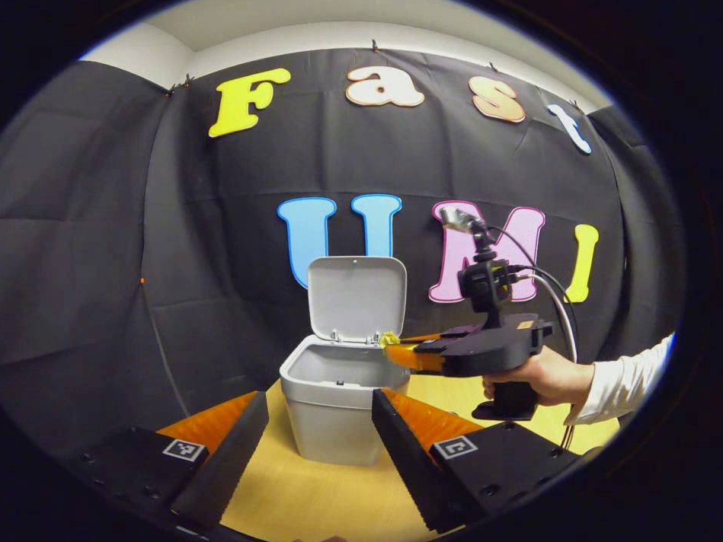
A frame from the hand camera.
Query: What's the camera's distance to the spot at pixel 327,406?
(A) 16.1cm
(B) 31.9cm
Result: (B)
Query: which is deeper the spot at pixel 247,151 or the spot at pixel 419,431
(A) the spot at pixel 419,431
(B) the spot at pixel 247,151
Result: (B)
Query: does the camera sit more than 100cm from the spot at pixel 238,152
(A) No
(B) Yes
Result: (A)
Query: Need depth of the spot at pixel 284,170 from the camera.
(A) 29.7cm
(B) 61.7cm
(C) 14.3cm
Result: (B)
